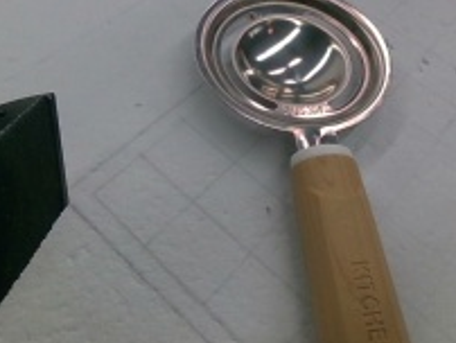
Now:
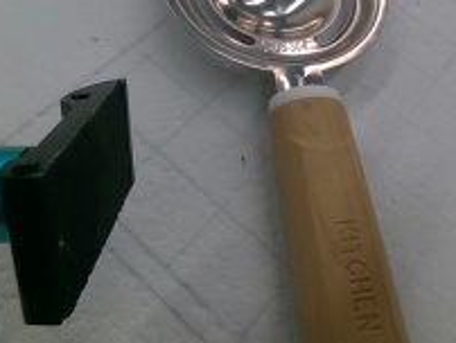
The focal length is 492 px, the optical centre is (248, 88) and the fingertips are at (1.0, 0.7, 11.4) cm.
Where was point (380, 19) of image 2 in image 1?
[386, 84]
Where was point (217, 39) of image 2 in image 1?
[244, 104]
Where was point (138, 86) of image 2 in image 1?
[176, 146]
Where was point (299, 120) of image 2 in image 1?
[316, 175]
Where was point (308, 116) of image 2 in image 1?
[324, 171]
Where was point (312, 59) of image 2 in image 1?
[328, 121]
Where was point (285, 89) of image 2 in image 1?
[304, 147]
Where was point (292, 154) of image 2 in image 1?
[311, 204]
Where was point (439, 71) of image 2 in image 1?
[441, 130]
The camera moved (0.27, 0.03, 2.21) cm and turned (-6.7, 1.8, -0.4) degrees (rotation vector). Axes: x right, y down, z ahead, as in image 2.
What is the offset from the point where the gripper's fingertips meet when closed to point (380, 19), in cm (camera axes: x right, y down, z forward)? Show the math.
In image 1: (386, 84)
Lens distortion: small
Corrected for the turn = (386, 84) rotated by (6.7, -1.8, 0.4) degrees = (371, 27)
Disparity in x = 371 - 380 = -9 px, too small to triangulate
Depth by eye ≈ 16.1 cm
Right of the camera = (x - centre x) · depth / focal length = (380 - 248) · 16.1 / 492 = 4.3 cm
Down from the camera = (y - centre y) · depth / focal length = (19 - 88) · 16.1 / 492 = -2.3 cm
Offset = (right, down, depth) - fingertips = (4.3, -2.3, 16.1) - (1.0, 0.7, 11.4) = (3.3, -3.0, 4.7) cm
Is that point where the fingertips would close? no
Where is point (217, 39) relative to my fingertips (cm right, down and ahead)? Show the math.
In image 1: (244, 104)
Lens distortion: small
Corrected for the turn = (244, 104) rotated by (6.7, -1.8, 0.4) degrees = (229, 46)
Disparity in x = 229 - 217 = 12 px
Pixels from centre = 229 - 248 = -19 px
Depth = (focal length · move right - pixels from centre · move ahead) / disparity = (492 · 0.27 - (-19) · 2.21) / 12 = (132.84 - (-41.99)) / 12 = 174.83 / 12 = 14.6 cm
Right of the camera = (x - centre x) · depth / focal length = (217 - 248) · 14.6 / 492 = -0.9 cm
Down from the camera = (y - centre y) · depth / focal length = (39 - 88) · 14.6 / 492 = -1.5 cm
Offset = (right, down, depth) - fingertips = (-0.9, -1.5, 14.6) - (1.0, 0.7, 11.4) = (-1.9, -2.2, 3.2) cm
Is that point where the fingertips would close? no
